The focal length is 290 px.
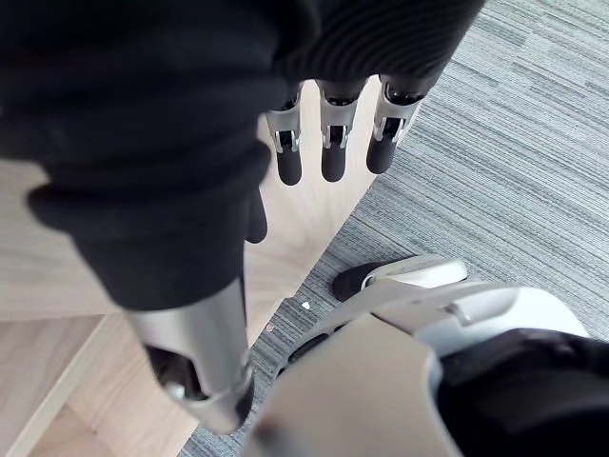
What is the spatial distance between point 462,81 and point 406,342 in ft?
2.432

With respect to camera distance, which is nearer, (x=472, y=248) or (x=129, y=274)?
(x=129, y=274)

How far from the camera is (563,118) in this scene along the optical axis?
594mm

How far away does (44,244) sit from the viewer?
0.118 meters

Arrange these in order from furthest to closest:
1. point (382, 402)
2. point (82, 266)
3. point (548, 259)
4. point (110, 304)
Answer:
1. point (548, 259)
2. point (110, 304)
3. point (82, 266)
4. point (382, 402)

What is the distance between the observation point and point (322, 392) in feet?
0.299

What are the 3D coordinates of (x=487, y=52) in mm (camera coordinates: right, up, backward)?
(431, 416, -642)

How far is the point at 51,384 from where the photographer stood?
0.491 feet

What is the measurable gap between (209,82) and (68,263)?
12.6 centimetres

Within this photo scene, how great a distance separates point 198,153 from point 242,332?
1.71 inches

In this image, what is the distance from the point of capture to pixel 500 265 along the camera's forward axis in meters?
0.562

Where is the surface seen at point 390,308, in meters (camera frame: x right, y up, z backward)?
(0.039, -0.029, -0.119)

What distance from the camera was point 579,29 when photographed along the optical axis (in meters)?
0.621

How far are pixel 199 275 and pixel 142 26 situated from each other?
40 mm

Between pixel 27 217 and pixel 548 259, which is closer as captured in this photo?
pixel 27 217

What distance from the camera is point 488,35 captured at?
0.649 m

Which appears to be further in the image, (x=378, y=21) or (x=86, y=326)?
(x=86, y=326)

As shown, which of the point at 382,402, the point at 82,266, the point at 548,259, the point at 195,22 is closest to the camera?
the point at 195,22

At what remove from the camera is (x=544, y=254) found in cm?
55.4

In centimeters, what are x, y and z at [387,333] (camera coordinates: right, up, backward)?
(3.3, -3.4, -10.4)

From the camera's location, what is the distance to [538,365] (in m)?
0.063

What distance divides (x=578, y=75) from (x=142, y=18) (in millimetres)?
904

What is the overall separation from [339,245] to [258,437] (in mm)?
531
